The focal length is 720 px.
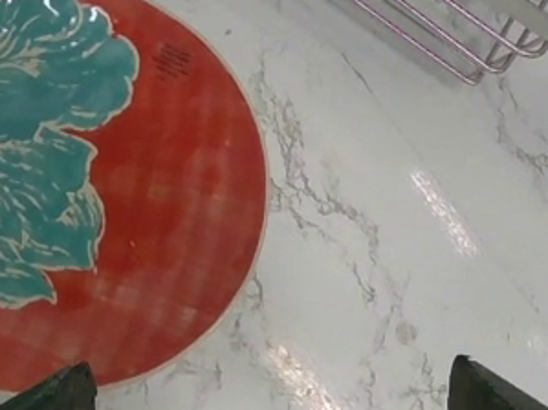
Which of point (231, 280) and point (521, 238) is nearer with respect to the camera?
point (231, 280)

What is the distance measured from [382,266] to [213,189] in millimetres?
109

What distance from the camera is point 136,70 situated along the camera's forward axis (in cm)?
39.3

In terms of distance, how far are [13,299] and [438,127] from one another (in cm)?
26.9

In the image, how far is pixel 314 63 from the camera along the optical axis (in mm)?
442

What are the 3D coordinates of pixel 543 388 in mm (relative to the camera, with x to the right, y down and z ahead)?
(162, 111, 421)

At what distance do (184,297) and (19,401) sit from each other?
9.59 inches

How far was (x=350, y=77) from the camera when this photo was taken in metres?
0.446

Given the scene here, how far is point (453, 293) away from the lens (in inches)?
16.65

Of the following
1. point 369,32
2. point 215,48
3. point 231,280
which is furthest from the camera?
point 369,32

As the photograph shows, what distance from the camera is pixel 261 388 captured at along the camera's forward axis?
376 millimetres

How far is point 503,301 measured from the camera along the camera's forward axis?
0.430 metres

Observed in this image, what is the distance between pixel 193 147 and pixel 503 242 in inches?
7.84

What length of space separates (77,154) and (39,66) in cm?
5.0

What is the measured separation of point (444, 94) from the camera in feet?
1.515

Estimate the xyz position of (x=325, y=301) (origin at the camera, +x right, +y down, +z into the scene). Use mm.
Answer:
(29, 54, 400)

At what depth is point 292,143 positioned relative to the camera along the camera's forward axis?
1.387 feet

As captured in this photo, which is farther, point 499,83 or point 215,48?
point 499,83

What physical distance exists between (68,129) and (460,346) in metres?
0.250

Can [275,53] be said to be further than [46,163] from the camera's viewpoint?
Yes

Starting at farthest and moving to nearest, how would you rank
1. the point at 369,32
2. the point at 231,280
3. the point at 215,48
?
1. the point at 369,32
2. the point at 215,48
3. the point at 231,280

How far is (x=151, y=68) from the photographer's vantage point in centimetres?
39.3

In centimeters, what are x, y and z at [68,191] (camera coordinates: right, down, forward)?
(-10.4, -0.6, 36.9)
